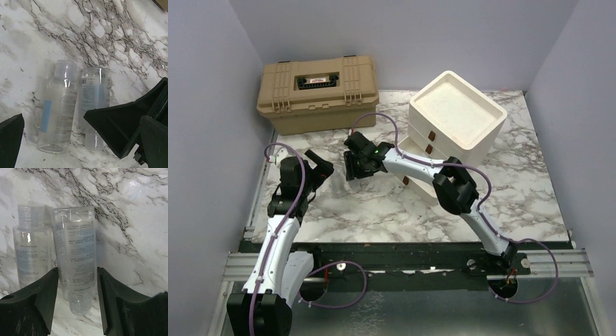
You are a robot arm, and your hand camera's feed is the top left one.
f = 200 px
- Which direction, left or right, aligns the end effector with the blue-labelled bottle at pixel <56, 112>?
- Left for the blue-labelled bottle at pixel <56, 112>.
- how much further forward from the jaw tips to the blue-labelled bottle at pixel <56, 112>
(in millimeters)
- The blue-labelled bottle at pixel <56, 112> is 57 millimeters ahead.
